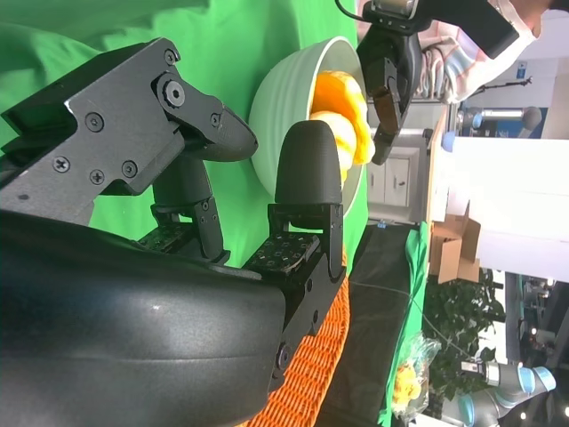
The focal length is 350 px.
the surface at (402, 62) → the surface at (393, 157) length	2.012 metres
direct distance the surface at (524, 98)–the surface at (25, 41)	4.711 metres
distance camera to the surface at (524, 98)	3.806 metres
